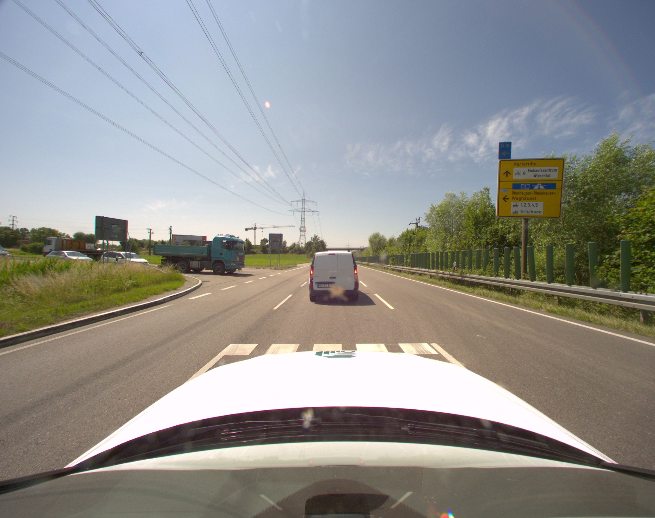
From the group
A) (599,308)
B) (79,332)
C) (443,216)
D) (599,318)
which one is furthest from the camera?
(443,216)

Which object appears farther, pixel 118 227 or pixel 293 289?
pixel 118 227

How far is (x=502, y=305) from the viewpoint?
7.78m

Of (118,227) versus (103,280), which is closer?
(103,280)

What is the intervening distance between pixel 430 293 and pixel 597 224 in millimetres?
7178

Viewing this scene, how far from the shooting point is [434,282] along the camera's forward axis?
14.7 metres

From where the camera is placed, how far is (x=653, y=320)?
5395 millimetres

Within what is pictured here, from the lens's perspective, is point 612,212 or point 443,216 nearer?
point 612,212

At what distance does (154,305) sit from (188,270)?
49.5 feet

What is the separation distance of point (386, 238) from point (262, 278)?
41681 millimetres

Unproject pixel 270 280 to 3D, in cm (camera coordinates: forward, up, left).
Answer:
(1739, -160, 441)

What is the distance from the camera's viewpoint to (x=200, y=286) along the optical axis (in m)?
13.3

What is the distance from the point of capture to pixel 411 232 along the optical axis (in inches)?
1241

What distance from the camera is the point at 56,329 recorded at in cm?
526

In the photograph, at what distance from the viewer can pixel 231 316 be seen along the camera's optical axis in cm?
648

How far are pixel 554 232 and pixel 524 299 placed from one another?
659cm

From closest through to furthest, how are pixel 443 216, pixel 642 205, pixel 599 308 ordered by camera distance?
1. pixel 599 308
2. pixel 642 205
3. pixel 443 216

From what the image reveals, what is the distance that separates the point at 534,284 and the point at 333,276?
657 cm

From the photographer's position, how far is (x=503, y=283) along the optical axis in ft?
31.4

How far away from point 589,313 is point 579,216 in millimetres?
7511

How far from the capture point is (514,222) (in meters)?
13.2

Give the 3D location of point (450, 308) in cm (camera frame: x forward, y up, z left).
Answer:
(731, -150, -353)

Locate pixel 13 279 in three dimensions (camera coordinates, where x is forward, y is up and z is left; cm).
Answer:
(850, -76, 1107)
